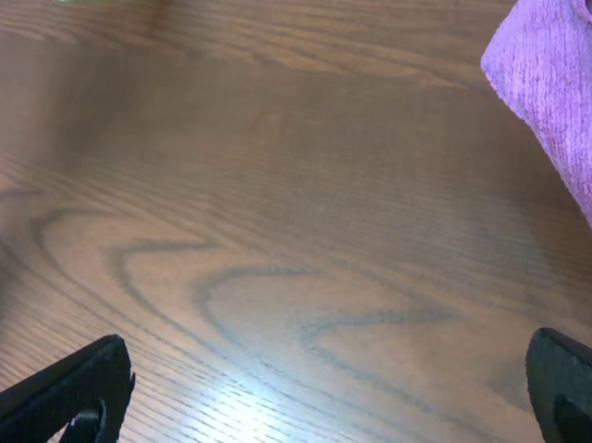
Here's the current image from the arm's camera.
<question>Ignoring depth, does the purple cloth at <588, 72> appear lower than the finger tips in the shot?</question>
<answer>no</answer>
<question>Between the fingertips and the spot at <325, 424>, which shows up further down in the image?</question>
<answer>the spot at <325, 424></answer>
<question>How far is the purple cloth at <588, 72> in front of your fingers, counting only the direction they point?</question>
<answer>19.2 cm</answer>
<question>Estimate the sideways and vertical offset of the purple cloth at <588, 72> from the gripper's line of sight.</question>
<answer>16.4 cm to the right and 4.7 cm up</answer>
